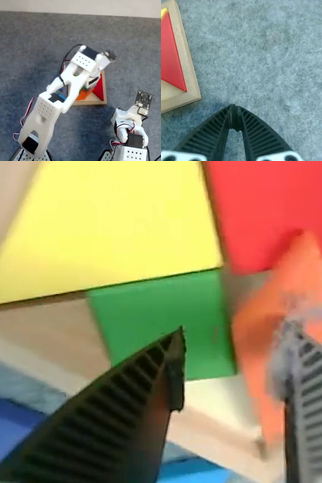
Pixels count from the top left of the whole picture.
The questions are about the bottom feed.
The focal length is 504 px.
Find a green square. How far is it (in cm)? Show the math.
Position in the image: (161, 322)
Opposite edges: (103, 341), (227, 322)
Size in the image = √((227 − 103)² + (341 − 322)²) = 125 px
True size ≈ 3.6 cm
Depth = focal length × true size ÷ size in the image = 504 × 3.6 ÷ 125 = 14.5 cm
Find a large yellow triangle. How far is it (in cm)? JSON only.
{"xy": [111, 182], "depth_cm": 12.0}
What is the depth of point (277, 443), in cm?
16.5
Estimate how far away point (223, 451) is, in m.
0.16
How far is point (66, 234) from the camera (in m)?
0.13
